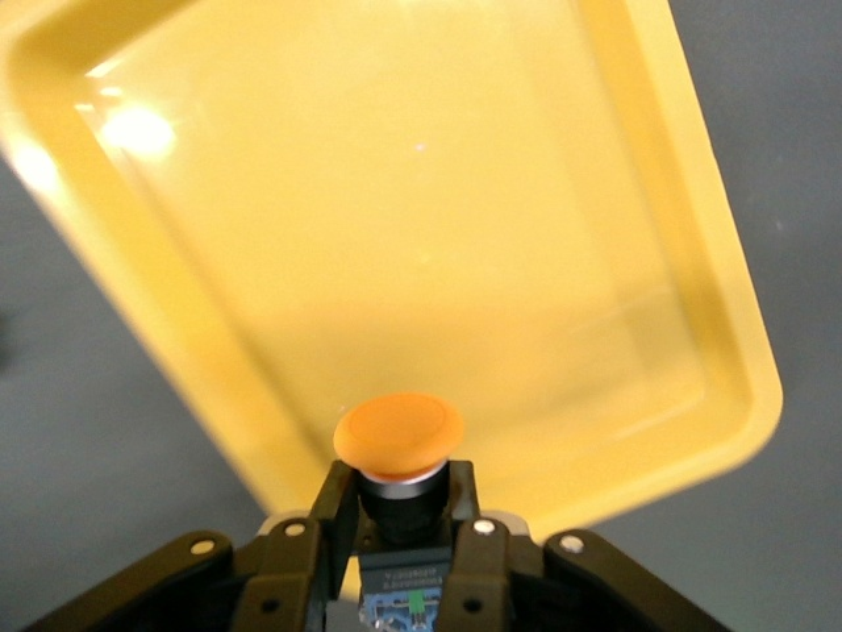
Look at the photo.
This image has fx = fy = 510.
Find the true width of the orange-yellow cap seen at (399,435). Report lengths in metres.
0.038 m

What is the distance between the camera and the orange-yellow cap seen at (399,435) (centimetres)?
15.2 cm

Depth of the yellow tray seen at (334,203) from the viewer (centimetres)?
24.8 cm

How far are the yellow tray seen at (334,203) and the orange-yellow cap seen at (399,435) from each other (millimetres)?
137 mm

